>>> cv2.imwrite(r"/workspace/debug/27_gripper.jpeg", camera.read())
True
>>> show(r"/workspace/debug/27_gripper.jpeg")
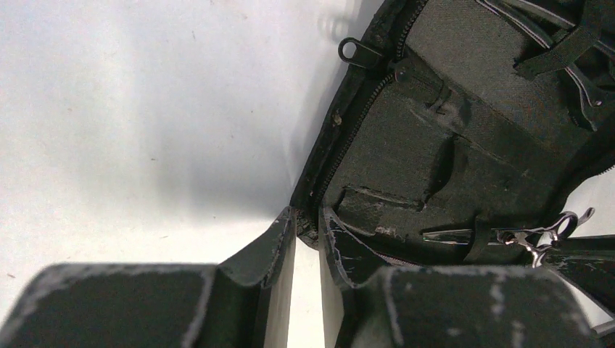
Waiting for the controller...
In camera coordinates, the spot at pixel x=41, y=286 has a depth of three centimetres.
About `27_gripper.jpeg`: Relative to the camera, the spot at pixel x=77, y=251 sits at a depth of twelve centimetres.
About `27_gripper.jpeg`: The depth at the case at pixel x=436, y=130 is sixteen centimetres.
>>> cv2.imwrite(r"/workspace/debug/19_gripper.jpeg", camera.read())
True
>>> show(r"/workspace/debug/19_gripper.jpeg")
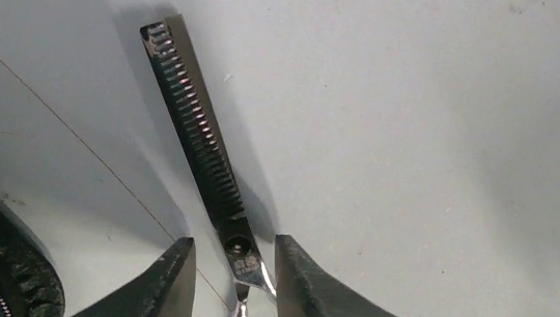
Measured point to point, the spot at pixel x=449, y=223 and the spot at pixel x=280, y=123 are eight centimetres apart.
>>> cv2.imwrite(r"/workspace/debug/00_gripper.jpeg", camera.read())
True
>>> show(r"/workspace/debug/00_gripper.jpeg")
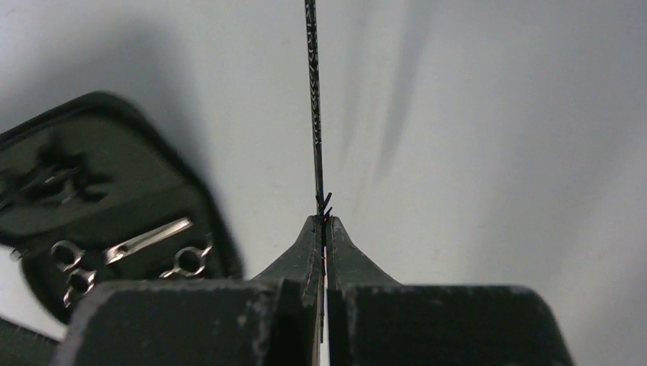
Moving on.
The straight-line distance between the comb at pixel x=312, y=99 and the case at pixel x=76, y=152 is seventeen centimetres.
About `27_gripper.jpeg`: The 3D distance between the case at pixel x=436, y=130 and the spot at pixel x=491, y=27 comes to six centimetres.
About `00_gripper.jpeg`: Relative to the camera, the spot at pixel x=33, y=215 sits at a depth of twenty-seven centimetres.
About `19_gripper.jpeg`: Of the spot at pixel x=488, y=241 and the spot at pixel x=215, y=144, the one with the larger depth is the spot at pixel x=488, y=241.
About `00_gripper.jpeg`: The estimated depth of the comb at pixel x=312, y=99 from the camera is twenty-three centimetres.
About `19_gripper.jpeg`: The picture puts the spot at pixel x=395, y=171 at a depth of fifteen centimetres.
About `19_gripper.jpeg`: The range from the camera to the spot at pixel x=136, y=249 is fourteen centimetres.
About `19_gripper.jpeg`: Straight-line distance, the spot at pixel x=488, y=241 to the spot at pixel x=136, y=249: thirteen centimetres.
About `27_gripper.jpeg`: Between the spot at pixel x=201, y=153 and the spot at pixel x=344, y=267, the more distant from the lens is the spot at pixel x=201, y=153.
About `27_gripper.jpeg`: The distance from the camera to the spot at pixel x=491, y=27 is fifteen centimetres.
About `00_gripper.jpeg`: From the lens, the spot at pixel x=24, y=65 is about twenty-six centimetres away.
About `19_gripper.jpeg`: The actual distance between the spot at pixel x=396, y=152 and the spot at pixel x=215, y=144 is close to six centimetres.
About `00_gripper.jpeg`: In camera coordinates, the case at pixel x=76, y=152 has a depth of twenty-three centimetres.
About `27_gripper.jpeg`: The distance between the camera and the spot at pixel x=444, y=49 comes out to fifteen centimetres.
